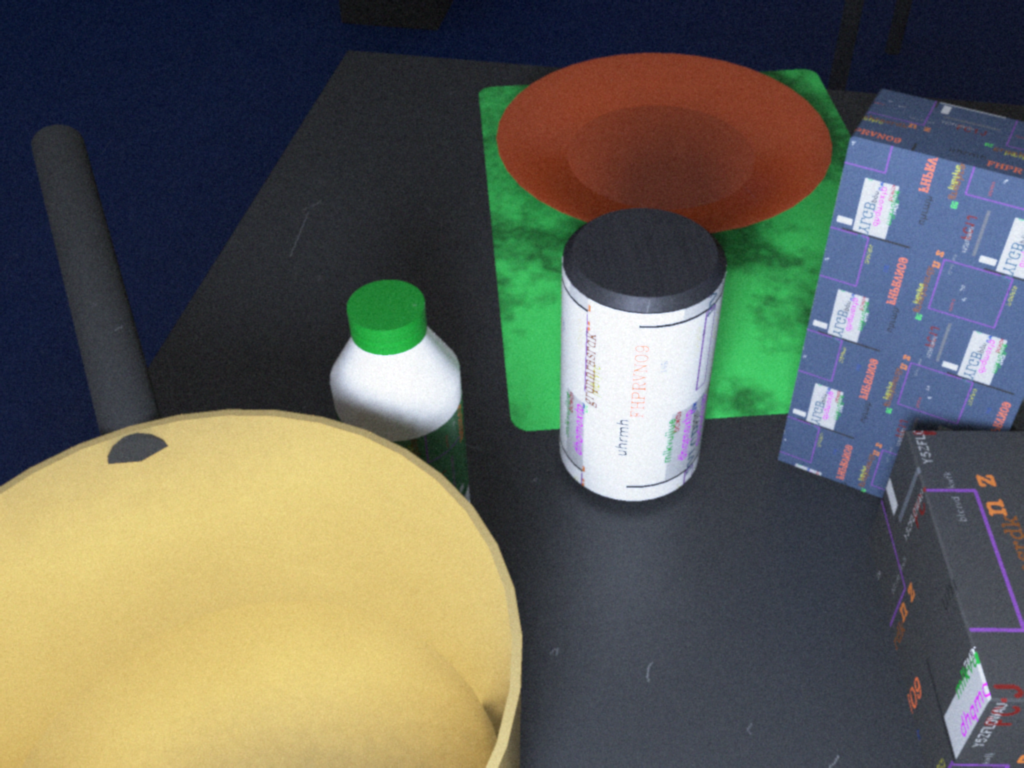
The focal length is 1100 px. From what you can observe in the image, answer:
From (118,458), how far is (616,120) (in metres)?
0.447

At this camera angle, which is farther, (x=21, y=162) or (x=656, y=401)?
(x=21, y=162)

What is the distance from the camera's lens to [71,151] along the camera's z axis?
1.533 ft

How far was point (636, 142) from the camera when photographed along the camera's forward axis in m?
0.709

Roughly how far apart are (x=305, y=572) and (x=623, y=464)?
0.144 m

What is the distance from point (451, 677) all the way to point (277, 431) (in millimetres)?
125

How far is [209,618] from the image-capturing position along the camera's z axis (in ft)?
1.512

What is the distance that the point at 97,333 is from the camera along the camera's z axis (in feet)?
1.348

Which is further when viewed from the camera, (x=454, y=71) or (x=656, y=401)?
(x=454, y=71)

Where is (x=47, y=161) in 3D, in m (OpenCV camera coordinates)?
(-0.196, -0.094, 0.463)

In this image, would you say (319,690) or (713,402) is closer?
(319,690)

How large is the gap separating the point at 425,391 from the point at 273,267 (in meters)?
0.239

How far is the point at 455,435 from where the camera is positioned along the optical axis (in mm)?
457

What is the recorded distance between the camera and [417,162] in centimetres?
70.8

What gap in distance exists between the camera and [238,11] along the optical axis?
2.219 metres

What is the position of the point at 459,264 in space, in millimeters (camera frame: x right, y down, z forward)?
(-30, -69, 632)

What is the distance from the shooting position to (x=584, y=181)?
680mm
